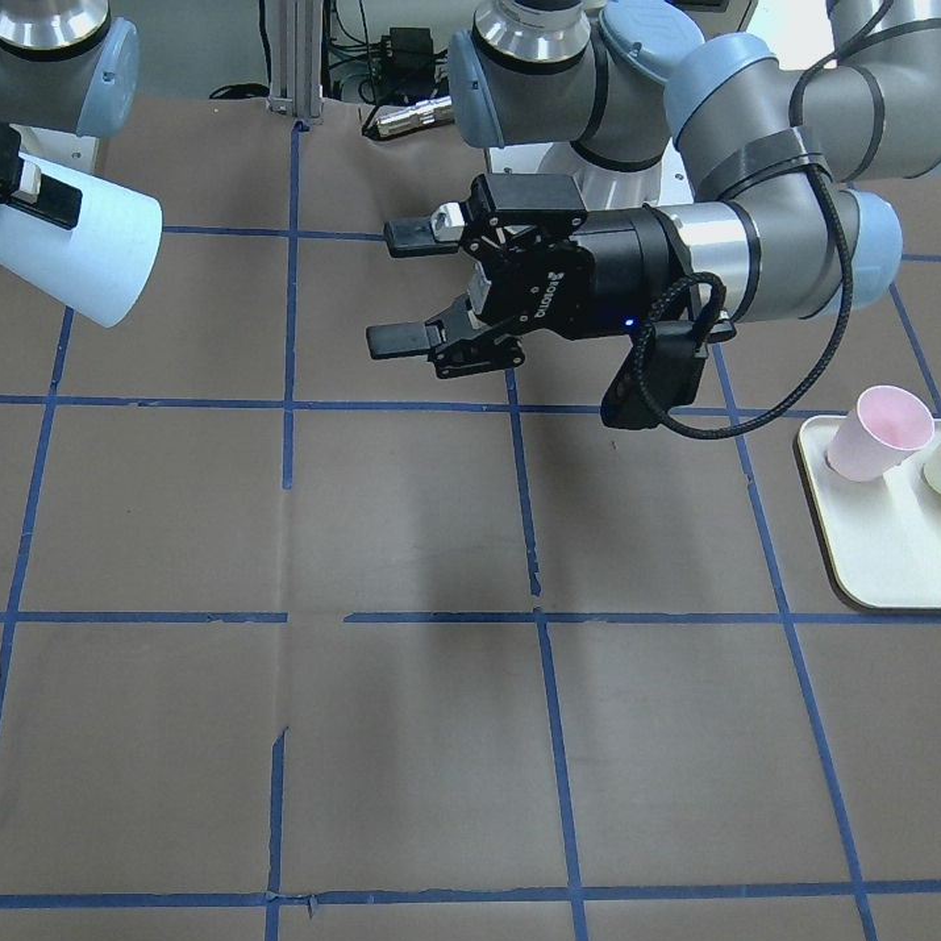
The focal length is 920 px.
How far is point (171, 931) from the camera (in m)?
0.718
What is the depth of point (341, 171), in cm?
114.8
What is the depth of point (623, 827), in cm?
77.5
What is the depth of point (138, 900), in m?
0.729
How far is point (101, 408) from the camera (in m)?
0.956
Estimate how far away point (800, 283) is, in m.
0.545
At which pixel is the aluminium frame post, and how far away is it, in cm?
(296, 26), 109.1 cm
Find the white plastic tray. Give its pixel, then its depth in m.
(894, 544), 0.917 m
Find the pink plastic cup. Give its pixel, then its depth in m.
(886, 424), 0.939 m
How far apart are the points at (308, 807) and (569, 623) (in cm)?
29.4
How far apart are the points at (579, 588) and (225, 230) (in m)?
0.586
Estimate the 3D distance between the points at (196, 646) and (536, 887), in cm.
35.4
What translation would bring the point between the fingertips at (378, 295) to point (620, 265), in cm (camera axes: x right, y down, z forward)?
13.7, -1.4, -1.3
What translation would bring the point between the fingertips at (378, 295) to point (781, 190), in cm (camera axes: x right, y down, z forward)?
24.4, -6.8, 2.1
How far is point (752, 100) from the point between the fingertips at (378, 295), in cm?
27.4
